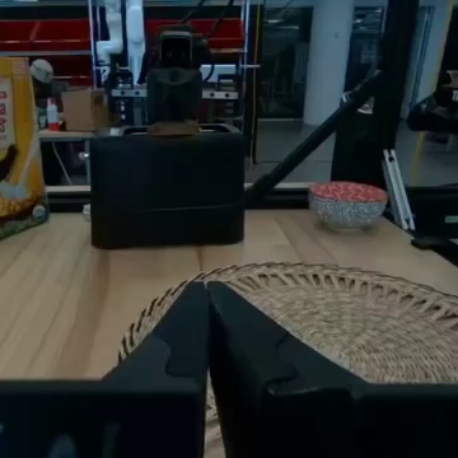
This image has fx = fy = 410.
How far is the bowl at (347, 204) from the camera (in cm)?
60.7
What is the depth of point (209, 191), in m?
0.59
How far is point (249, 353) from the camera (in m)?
0.07
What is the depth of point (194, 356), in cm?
6.7
